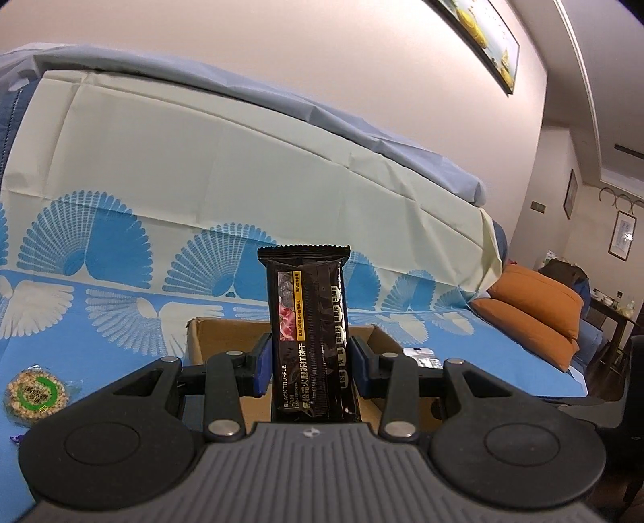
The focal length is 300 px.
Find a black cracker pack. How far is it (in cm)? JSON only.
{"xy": [307, 305], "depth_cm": 15.3}
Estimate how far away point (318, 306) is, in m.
0.153
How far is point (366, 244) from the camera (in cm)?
78.0
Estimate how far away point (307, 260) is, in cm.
16.6
